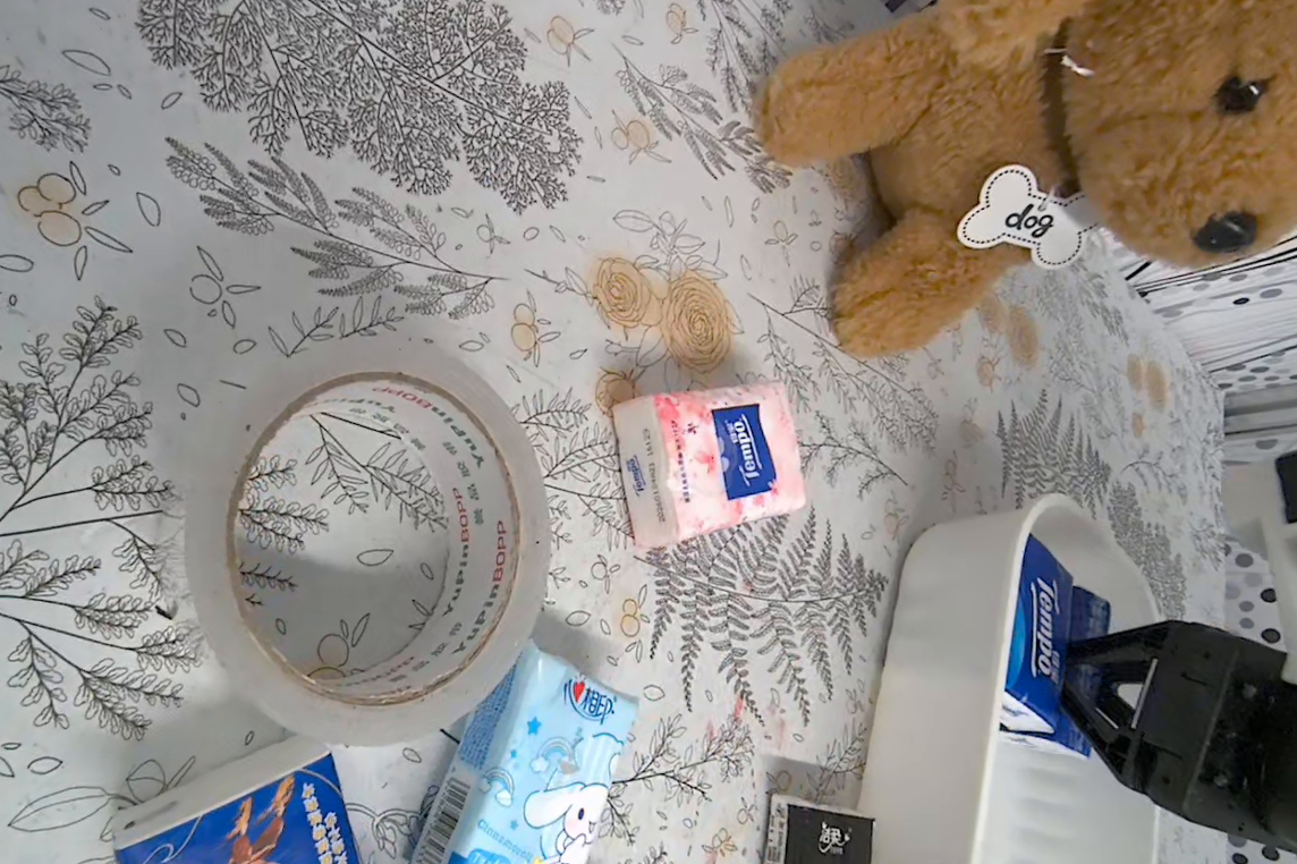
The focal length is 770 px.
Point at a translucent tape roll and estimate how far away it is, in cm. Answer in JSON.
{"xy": [378, 451], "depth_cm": 24.5}
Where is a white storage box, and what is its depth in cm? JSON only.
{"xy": [938, 777], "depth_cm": 31.8}
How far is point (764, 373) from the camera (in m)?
0.351
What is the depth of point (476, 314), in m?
0.269
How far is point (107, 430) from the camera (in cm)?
20.3
